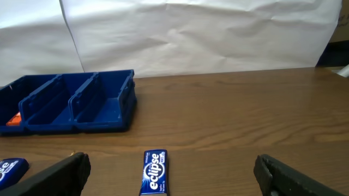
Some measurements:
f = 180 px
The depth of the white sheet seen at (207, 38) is 55.9 cm.
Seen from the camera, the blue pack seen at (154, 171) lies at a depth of 25.9 cm.
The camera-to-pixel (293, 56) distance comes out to 60.6 cm.
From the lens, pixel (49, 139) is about 36.8 cm away.
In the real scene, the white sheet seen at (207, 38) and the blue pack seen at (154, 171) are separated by 44.4 cm, point to point.
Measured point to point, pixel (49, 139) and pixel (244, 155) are 38.5 cm apart.
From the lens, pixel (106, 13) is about 50.7 cm away.
